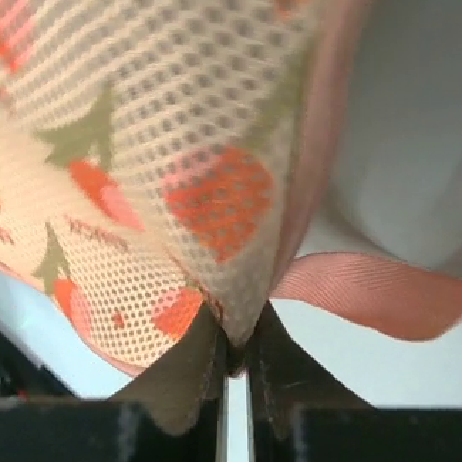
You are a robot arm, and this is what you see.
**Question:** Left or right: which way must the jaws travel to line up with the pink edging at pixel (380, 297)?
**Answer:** Right

